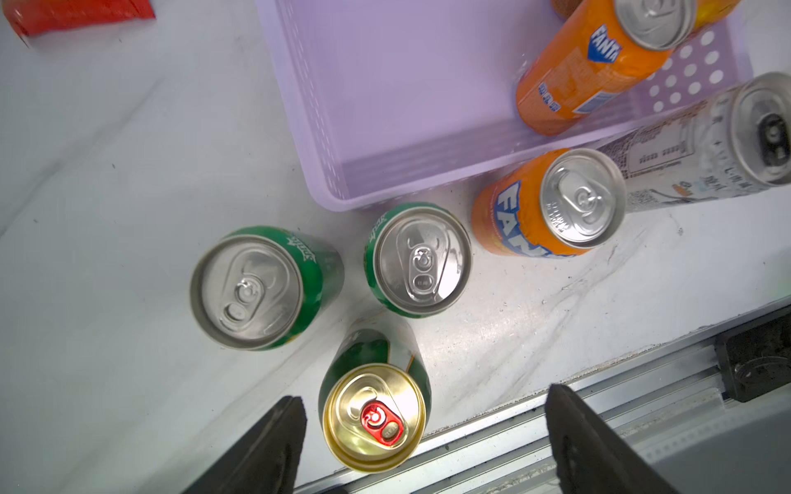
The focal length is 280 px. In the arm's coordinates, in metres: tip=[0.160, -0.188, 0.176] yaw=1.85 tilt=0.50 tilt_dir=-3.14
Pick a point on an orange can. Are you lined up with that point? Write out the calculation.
Orange can: pixel (550, 211)
Spot straight below the gripper: (388, 340)
Gap right in the image ≈ 0.089 m
Gap up in the image ≈ 0.069 m
Image right, in the arm's axes = (cos(yaw), sin(yaw)) = (cos(1.85), sin(1.85)) = (-0.276, 0.961)
Image up, in the arm's axes = (-sin(yaw), cos(yaw)) = (-0.961, -0.276)
Move = gap right × image right + gap up × image up = 0.089 × (-0.276, 0.961) + 0.069 × (-0.961, -0.276) = (-0.091, 0.066) m
Target = tip + move = (0.160, -0.188) + (-0.091, 0.066) = (0.069, -0.122) m
Length of the move = √((-0.091)² + 0.066²) = 0.112 m
Lined up (within 0.02 m)? 0.112 ≥ 0.02, so no
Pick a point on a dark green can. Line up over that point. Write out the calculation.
Dark green can: pixel (267, 278)
Spot straight below the gripper: (388, 340)
Gap right in the image ≈ -0.063 m
Gap up in the image ≈ 0.036 m
Image right, in the arm's axes = (cos(yaw), sin(yaw)) = (cos(1.85), sin(1.85)) = (-0.276, 0.961)
Image up, in the arm's axes = (-sin(yaw), cos(yaw)) = (-0.961, -0.276)
Move = gap right × image right + gap up × image up = -0.063 × (-0.276, 0.961) + 0.036 × (-0.961, -0.276) = (-0.017, -0.070) m
Target = tip + move = (0.160, -0.188) + (-0.017, -0.070) = (0.143, -0.258) m
Length of the move = √((-0.017)² + (-0.070)²) = 0.072 m
Already lined up (within 0.02 m)? 0.072 ≥ 0.02, so no
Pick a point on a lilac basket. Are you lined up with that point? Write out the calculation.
Lilac basket: pixel (396, 76)
Spot straight below the gripper: (388, 340)
Gap right in the image ≈ 0.015 m
Gap up in the image ≈ 0.198 m
Image right, in the arm's axes = (cos(yaw), sin(yaw)) = (cos(1.85), sin(1.85)) = (-0.276, 0.961)
Image up, in the arm's axes = (-sin(yaw), cos(yaw)) = (-0.961, -0.276)
Move = gap right × image right + gap up × image up = 0.015 × (-0.276, 0.961) + 0.198 × (-0.961, -0.276) = (-0.194, -0.040) m
Target = tip + move = (0.160, -0.188) + (-0.194, -0.040) = (-0.034, -0.228) m
Length of the move = √((-0.194)² + (-0.040)²) = 0.198 m
Lined up (within 0.02 m)? 0.198 ≥ 0.02, so no
